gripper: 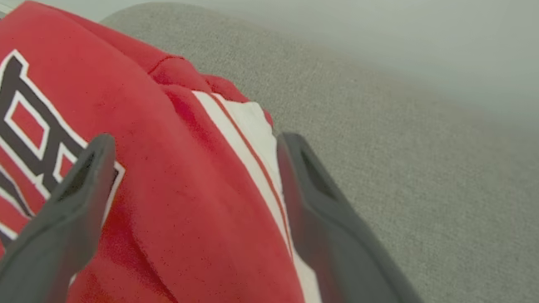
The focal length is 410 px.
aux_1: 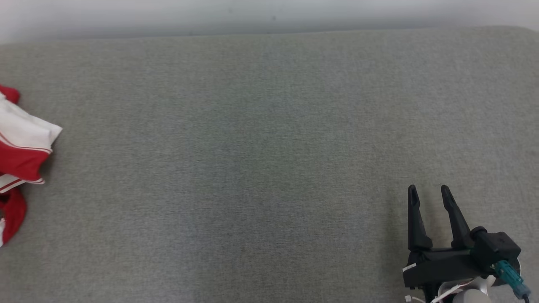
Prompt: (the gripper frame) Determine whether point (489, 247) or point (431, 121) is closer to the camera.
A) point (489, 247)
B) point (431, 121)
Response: A) point (489, 247)

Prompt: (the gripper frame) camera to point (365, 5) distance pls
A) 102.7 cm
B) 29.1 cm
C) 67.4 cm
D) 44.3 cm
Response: D) 44.3 cm

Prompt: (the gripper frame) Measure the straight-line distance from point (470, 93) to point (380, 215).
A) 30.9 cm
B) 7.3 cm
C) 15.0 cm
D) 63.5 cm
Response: A) 30.9 cm

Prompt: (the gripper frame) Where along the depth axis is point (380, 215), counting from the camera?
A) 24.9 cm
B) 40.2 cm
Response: A) 24.9 cm

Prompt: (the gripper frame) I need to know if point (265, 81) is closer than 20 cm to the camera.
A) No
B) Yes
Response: A) No

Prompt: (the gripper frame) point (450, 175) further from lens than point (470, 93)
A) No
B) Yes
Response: A) No

